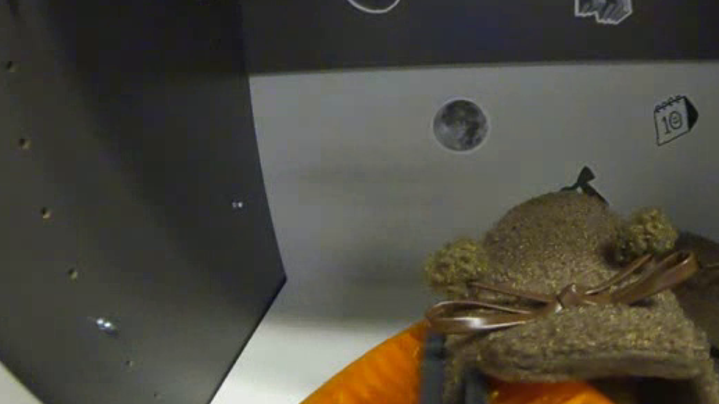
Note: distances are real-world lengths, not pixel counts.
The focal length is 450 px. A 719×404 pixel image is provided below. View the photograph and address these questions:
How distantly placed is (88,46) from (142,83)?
0.160 ft

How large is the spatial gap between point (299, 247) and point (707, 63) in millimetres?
398

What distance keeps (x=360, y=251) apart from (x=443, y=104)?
0.17 metres

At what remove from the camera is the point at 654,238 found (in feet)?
0.36

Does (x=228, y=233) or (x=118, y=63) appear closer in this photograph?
(x=118, y=63)

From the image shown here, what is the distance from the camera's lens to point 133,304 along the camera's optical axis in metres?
0.21

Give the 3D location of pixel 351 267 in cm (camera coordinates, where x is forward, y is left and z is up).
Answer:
(40.6, 0.9, -6.8)

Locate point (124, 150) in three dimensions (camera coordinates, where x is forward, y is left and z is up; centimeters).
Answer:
(20.9, 12.4, 2.3)

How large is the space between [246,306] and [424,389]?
0.890 feet

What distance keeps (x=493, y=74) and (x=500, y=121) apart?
0.04m

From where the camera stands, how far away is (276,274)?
15.95 inches

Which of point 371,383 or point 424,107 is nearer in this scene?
point 371,383

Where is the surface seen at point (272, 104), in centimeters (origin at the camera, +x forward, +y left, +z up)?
(34.8, 7.2, 8.6)

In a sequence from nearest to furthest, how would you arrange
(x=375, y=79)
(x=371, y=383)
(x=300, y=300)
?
(x=371, y=383), (x=375, y=79), (x=300, y=300)

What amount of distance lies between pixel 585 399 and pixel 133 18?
26.1 cm

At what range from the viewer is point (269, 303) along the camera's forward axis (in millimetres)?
387

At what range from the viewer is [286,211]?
0.39 metres

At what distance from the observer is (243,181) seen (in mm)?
347

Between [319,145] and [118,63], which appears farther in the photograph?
[319,145]

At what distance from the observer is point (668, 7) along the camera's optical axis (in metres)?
0.24

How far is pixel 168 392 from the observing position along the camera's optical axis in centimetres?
22.9

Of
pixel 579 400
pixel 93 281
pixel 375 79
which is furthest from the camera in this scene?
pixel 375 79

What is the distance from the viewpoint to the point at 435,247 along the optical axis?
37.9 cm
